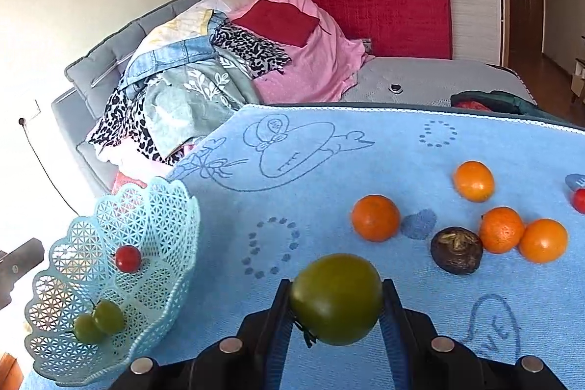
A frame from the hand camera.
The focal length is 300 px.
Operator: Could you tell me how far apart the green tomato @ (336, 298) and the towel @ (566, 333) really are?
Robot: Around 18.7 centimetres
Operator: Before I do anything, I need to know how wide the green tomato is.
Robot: Around 3.2 centimetres
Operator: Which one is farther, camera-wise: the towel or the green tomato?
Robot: The towel
